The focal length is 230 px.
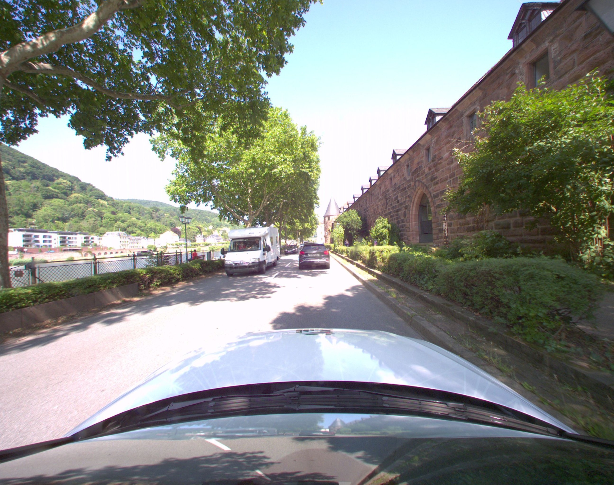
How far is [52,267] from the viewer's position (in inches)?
349

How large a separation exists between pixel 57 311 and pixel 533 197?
11.9 metres

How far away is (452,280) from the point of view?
3949 mm

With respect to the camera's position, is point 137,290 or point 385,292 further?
point 137,290

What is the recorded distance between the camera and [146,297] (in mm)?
7685

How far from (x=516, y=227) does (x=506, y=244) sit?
86 centimetres

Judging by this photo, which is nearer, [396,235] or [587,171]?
[587,171]

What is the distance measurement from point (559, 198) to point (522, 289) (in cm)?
519

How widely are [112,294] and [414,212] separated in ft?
68.0

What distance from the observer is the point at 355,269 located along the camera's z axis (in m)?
11.0

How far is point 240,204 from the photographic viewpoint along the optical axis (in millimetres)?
39883

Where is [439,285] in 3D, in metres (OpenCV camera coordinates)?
(2.49, 0.84, 4.47)

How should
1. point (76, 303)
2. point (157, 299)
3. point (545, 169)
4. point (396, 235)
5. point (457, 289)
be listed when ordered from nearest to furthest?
point (457, 289)
point (545, 169)
point (76, 303)
point (157, 299)
point (396, 235)

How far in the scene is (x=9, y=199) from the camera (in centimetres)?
576

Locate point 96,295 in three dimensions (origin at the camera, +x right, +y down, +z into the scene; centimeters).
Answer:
(-588, 146, 629)

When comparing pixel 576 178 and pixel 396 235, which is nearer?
pixel 576 178

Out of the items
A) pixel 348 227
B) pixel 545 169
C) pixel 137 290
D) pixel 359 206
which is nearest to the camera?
pixel 545 169

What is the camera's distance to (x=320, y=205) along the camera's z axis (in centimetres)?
5770

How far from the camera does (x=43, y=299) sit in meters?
5.11

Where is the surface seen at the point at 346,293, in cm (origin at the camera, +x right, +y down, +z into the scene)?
(106, 155, 694)

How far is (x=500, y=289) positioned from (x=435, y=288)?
1.45 metres

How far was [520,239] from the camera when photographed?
995 centimetres

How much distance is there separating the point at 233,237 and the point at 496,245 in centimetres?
1269
